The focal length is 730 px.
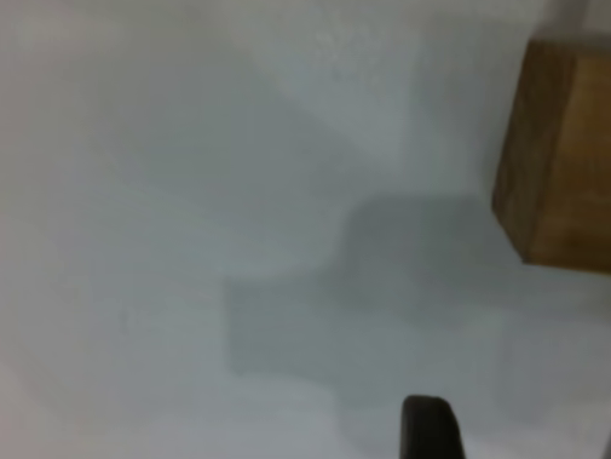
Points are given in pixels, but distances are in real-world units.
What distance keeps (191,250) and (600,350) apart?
90mm

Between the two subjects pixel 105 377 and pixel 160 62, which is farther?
pixel 105 377

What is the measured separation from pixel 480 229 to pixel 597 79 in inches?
1.85

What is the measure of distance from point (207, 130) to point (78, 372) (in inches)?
2.49

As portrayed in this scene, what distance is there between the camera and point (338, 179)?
0.491 ft

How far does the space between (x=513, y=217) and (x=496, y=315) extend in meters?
0.03

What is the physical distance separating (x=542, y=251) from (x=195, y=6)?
0.256 feet

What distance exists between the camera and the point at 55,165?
0.15 metres

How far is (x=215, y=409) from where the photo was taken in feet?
0.55

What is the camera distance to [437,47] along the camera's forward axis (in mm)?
141

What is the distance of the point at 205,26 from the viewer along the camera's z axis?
14.2cm

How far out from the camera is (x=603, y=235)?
117 mm

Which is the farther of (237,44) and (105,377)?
(105,377)

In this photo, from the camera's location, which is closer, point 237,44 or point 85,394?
point 237,44

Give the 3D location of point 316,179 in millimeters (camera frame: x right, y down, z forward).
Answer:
(2, -10, 150)

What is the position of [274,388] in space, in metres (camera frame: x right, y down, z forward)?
(-0.007, 0.036, 0.164)

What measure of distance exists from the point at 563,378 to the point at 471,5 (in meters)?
0.08

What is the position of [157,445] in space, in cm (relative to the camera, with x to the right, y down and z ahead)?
(-3.4, 5.0, 17.0)

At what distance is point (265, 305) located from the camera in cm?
15.8

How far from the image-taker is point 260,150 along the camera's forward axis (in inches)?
5.85

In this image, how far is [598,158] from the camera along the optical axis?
0.11 m
